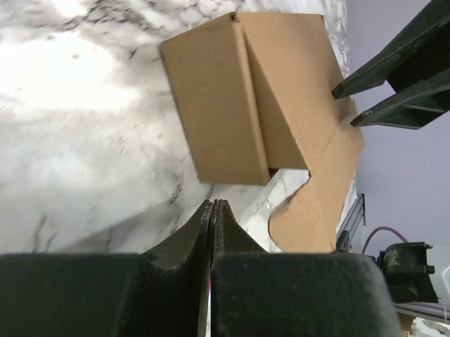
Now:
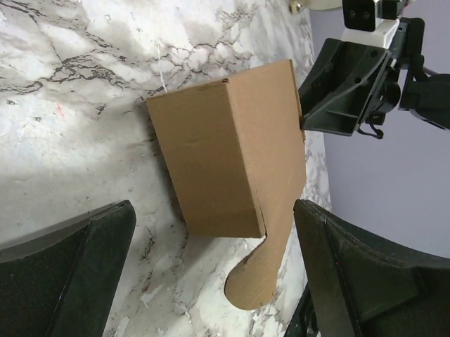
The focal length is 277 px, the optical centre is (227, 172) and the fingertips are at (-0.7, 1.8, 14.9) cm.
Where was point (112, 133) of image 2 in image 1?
[143, 79]
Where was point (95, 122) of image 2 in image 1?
[127, 66]
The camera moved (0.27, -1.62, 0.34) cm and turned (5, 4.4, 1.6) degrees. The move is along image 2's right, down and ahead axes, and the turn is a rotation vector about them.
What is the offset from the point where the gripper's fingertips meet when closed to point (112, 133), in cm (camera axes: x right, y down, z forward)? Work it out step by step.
Same point in image 1: (143, 79)
Lens distortion: small
Without the rotation = (143, 79) rotated by (-5, -4.4, -1.6) degrees = (119, 106)
Shift in y = 106 − 133 = -27 px
Pixels from centre = 106 − 172 = -66 px
Depth = (focal length × move down − pixels from centre × move ahead) ÷ shift = (277 × (-1.62) − (-66) × 0.34) ÷ (-27) = (-448.74 − (-22.44)) ÷ (-27) = -426.3 ÷ (-27) = 15.8 cm
Right of the camera = (x − centre x) × depth ÷ focal length = (112 − 227) × 15.8 ÷ 277 = -6.6 cm
Down from the camera = (y − centre y) × depth ÷ focal length = (133 − 172) × 15.8 ÷ 277 = -2.2 cm
Offset = (right, down, depth) − fingertips = (-6.6, -2.2, 15.8) − (-0.7, 1.8, 14.9) = (-5.9, -4.0, 0.9) cm
Is that point where the fingertips would close? no
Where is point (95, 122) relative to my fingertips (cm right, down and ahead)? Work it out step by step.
Same point in image 1: (127, 66)
Lens distortion: small
Without the rotation = (127, 66) rotated by (-5, -4.4, -1.6) degrees = (103, 93)
Shift in y = 93 − 122 = -29 px
Pixels from centre = 93 − 172 = -79 px
Depth = (focal length × move down − pixels from centre × move ahead) ÷ shift = (277 × (-1.62) − (-79) × 0.34) ÷ (-29) = (-448.74 − (-26.86)) ÷ (-29) = -421.88 ÷ (-29) = 14.5 cm
Right of the camera ≈ -7.1 cm
Down from the camera ≈ -2.7 cm
Offset = (right, down, depth) − fingertips = (-7.1, -2.7, 14.5) − (-0.7, 1.8, 14.9) = (-6.4, -4.5, -0.4) cm
Is that point where the fingertips would close? no
